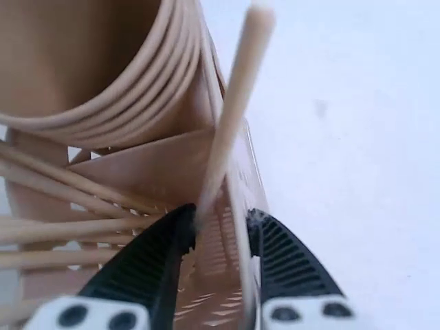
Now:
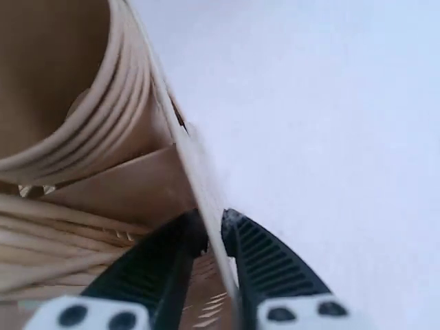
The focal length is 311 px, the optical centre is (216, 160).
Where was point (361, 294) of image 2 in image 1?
hidden
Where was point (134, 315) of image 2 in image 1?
on the gripper
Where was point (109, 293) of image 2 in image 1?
on the gripper
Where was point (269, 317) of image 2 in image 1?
on the gripper
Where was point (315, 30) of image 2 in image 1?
out of view
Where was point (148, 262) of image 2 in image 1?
on the gripper
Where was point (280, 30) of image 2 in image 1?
out of view
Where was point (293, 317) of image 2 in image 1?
on the gripper
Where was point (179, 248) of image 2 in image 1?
on the gripper
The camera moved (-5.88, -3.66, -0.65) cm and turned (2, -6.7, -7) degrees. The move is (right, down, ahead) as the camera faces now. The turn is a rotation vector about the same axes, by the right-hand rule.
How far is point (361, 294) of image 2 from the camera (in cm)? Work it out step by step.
In image 1: hidden, so can't triangulate
Estimated depth ≈ 25.6 cm
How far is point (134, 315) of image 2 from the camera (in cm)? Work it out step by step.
In image 1: it moves with the camera, so can't triangulate
Estimated depth ≈ 7.4 cm
